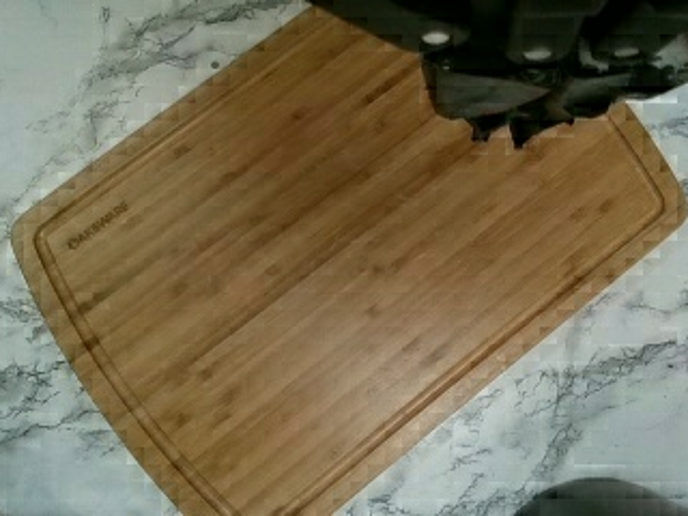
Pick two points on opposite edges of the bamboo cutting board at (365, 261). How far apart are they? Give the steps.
Real size: about 29.3 cm
Edges: (223, 71), (468, 398)
Apparent size = sqrt((468 - 223)^2 + (398 - 71)^2) = 409 px
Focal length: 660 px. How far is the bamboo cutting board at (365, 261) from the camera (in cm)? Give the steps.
Distance = focal length * real size / apparent size = 660 * 29.3 / 409 = 47.3 cm
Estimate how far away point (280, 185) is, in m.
0.473
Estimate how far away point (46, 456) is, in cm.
45.1
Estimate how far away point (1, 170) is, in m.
0.487
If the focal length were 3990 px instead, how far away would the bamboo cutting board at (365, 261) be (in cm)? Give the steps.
Distance = focal length * real size / apparent size = 3990 * 29.3 / 409 = 285.8 cm
